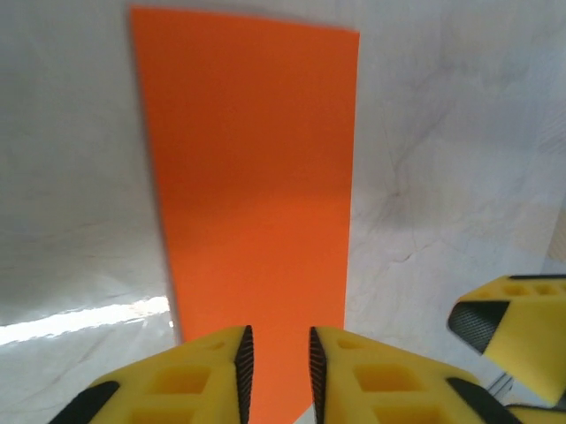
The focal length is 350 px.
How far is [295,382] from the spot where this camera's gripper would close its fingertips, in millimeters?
113

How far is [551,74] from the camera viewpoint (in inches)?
13.28

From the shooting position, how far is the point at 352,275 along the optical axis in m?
0.199

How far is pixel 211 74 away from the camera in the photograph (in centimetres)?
11.4

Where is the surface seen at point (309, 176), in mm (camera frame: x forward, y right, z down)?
(156, 14, -17)

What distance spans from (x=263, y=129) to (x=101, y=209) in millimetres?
65

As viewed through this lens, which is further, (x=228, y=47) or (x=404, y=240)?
(x=404, y=240)

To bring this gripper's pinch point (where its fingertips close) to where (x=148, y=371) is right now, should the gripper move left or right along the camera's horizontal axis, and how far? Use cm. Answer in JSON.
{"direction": "left", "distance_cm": 2.6}

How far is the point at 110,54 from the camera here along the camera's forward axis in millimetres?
94

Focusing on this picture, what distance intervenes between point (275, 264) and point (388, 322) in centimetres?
13.0

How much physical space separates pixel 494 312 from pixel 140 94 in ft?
0.532

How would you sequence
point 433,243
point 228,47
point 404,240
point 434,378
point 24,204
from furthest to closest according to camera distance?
point 433,243 → point 404,240 → point 228,47 → point 24,204 → point 434,378

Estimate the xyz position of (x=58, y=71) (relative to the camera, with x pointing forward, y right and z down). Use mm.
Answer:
(88, -56, -36)

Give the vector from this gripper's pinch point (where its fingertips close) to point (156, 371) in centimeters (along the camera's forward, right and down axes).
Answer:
(-2.5, -2.5, -0.4)

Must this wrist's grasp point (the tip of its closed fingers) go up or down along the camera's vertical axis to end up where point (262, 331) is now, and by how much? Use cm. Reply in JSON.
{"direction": "down", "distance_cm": 2.0}

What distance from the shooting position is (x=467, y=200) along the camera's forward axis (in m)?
0.281

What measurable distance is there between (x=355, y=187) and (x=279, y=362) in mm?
98

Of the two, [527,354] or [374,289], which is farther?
[374,289]

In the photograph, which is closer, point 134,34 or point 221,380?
point 221,380

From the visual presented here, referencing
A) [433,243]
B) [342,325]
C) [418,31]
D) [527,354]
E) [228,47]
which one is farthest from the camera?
[433,243]

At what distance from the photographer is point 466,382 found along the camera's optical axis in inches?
2.45

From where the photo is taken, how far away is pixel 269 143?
0.137 metres

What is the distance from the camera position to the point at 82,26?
8.9 cm

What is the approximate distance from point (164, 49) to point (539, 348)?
18.7 centimetres

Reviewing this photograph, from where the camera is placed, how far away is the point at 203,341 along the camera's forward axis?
0.260ft

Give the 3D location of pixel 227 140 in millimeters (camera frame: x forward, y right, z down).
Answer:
(125, -18, -26)

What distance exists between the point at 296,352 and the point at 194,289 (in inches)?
3.16
